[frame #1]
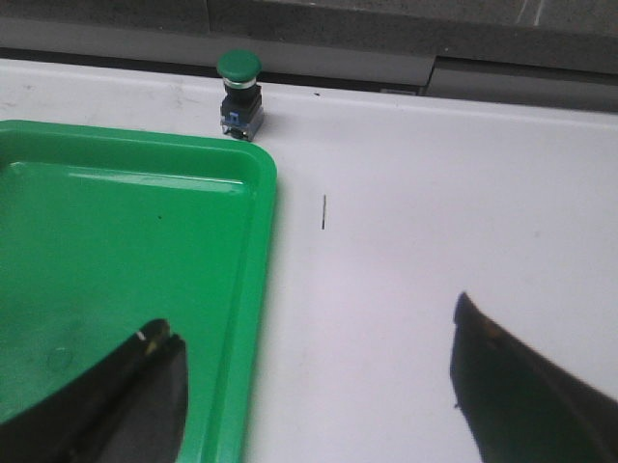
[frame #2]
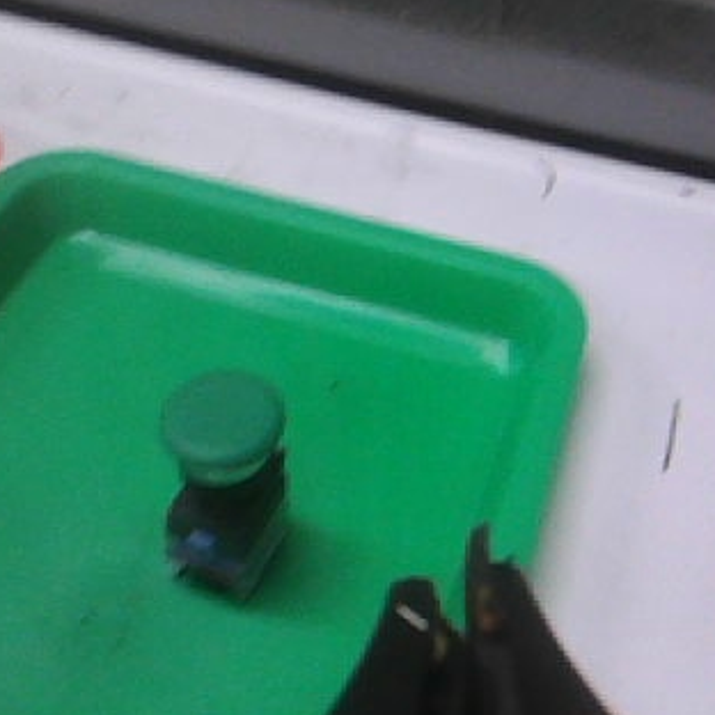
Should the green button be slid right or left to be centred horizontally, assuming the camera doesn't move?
right
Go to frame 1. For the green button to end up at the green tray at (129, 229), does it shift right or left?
left
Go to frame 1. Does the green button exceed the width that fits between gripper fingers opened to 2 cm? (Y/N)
Y
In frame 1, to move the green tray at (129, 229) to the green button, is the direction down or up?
up
